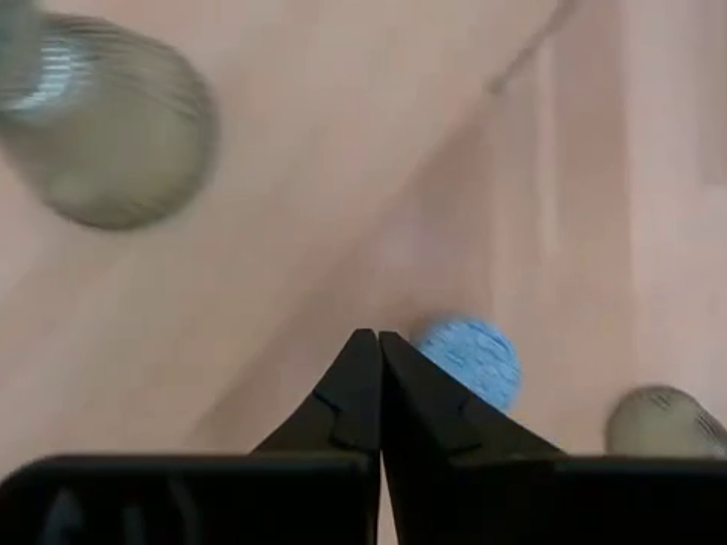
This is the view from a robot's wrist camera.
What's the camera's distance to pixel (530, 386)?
13.0 inches
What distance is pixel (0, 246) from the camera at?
6.5 inches
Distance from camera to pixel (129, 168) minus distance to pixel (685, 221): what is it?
-6.8 inches
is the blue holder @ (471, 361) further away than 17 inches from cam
no
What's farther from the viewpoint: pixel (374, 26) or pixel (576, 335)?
pixel (576, 335)
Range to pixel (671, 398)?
12.9 inches
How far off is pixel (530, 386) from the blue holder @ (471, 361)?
2.7 inches
